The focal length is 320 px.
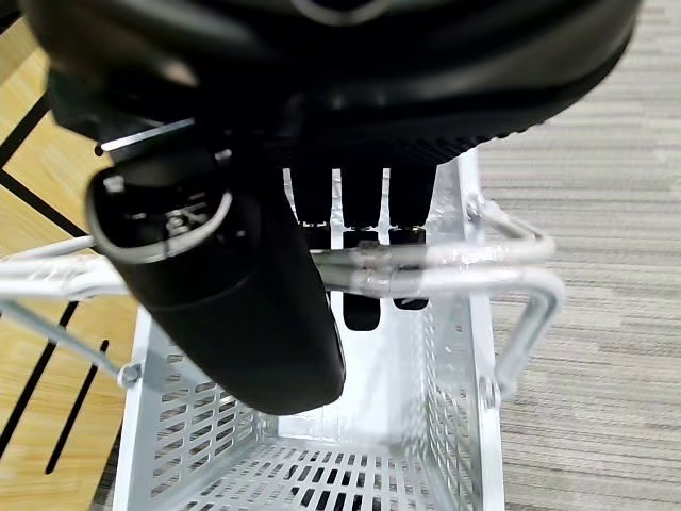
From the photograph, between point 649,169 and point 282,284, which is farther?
point 649,169

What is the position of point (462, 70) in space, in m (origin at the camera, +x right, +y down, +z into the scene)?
(0.018, -0.029, 0.048)

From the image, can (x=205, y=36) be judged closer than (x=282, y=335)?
Yes

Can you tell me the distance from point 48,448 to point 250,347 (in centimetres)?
57.6

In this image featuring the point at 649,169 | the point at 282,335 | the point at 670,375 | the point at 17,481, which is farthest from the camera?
the point at 649,169

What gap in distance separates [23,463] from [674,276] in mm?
1094

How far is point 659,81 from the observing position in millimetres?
886

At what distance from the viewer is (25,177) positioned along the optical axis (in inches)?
16.01

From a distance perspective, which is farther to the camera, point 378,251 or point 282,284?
point 378,251

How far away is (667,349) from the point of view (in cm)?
55.5

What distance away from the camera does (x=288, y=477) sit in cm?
30.8

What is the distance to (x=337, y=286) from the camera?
0.090m

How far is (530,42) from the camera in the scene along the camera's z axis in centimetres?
4.5

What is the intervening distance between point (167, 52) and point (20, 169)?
0.528 metres

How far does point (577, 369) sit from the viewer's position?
56.5 centimetres

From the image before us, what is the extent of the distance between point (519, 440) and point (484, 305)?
18.09 inches

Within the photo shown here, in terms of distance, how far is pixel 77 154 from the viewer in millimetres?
476

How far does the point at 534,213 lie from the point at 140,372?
31.65 inches

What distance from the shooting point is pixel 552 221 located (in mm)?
721

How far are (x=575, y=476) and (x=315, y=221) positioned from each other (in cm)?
62.8

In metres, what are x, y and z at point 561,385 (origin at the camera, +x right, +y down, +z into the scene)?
(0.385, 0.208, 0.557)

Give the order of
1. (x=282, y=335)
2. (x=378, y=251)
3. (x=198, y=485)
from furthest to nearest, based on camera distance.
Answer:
1. (x=198, y=485)
2. (x=378, y=251)
3. (x=282, y=335)

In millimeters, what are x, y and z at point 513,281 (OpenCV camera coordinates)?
(49, 4, 90)
